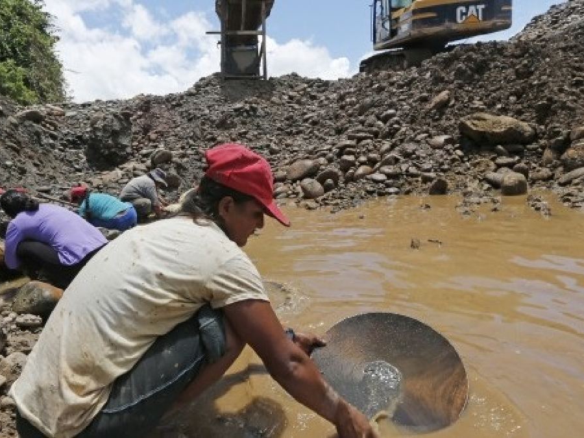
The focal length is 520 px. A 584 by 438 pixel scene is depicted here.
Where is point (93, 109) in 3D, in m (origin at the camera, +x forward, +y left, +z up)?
(11.91, 4.61, 2.54)

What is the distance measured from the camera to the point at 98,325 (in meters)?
1.56

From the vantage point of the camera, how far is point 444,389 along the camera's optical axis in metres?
2.32

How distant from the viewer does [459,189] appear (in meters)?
7.44

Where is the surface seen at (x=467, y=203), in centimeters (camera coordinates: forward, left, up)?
(681, -221, 20)

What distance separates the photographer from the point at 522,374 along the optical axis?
2.63 metres

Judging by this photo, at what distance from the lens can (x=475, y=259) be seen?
479 cm

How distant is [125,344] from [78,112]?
1127 cm

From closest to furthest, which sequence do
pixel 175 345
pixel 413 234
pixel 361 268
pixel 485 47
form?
pixel 175 345 < pixel 361 268 < pixel 413 234 < pixel 485 47

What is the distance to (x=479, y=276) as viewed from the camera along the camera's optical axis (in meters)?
4.30

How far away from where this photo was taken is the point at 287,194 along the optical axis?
8.44 meters

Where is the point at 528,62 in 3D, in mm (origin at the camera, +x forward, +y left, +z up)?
(9033, -3927, 2608)

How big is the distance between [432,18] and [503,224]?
7867mm

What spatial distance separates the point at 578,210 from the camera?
6.20 m

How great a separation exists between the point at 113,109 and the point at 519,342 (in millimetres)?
11115

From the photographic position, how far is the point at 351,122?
10.1m

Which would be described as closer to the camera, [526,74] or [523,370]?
[523,370]

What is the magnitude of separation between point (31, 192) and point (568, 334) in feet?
21.3

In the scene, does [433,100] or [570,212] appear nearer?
[570,212]

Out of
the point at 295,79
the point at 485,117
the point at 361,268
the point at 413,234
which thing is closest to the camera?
the point at 361,268

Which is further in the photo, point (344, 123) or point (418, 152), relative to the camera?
point (344, 123)

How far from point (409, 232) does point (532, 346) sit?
3.03 metres

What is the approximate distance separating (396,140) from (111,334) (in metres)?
7.84
